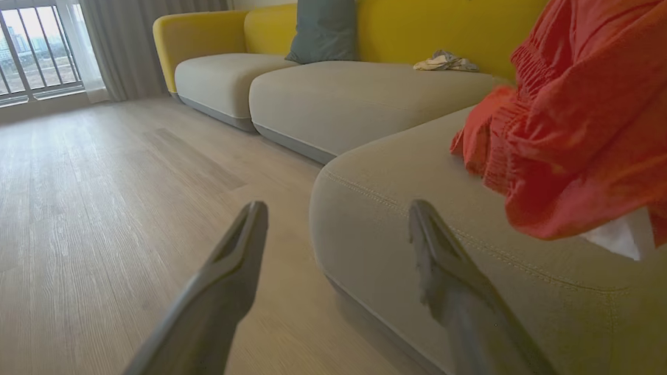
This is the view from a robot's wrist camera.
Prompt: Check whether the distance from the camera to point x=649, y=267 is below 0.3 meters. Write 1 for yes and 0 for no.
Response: 0

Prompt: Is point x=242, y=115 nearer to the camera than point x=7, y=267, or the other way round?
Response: point x=7, y=267

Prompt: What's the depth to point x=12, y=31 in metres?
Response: 2.58 meters

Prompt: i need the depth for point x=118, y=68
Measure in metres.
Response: 2.96 meters

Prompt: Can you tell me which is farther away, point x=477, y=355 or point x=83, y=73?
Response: point x=83, y=73

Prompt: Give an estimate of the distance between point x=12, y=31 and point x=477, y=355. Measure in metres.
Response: 3.65 meters

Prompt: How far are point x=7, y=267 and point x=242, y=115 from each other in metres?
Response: 1.11 meters

